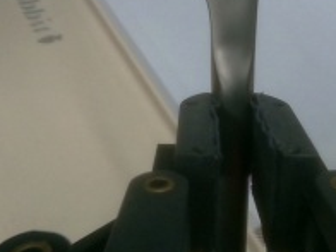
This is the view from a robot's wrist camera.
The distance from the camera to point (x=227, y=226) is 93 millimeters.
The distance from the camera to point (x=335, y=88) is 265 millimeters.
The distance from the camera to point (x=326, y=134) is 252 millimeters.
